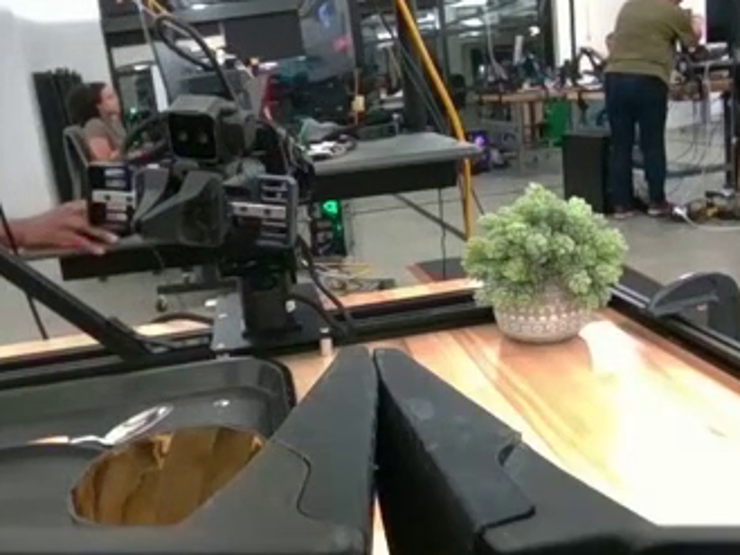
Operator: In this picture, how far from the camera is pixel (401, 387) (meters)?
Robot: ~0.090 meters
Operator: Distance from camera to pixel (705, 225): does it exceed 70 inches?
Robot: yes
